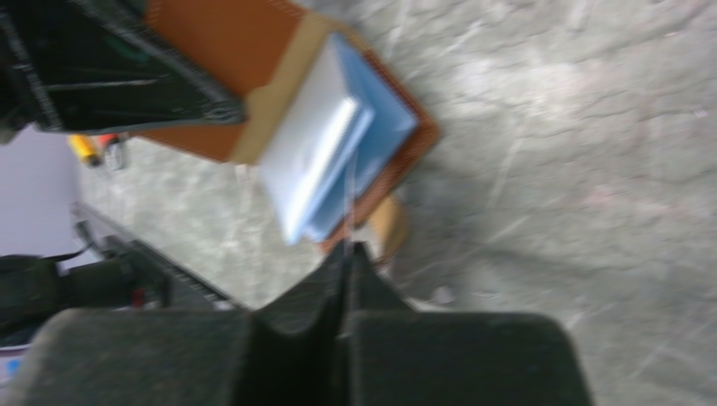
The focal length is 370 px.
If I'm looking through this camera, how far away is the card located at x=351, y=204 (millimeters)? 180
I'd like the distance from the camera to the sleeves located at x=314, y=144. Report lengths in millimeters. 168
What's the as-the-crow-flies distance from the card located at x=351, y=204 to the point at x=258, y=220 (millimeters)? 117
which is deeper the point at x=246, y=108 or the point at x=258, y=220 point at x=258, y=220
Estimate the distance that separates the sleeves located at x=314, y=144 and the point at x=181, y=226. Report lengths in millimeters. 257
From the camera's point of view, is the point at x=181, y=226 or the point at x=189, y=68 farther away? point at x=181, y=226
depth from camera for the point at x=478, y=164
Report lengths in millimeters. 155
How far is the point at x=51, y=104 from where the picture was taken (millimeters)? 154
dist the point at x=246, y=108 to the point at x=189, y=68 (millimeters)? 33
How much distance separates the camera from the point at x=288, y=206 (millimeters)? 183
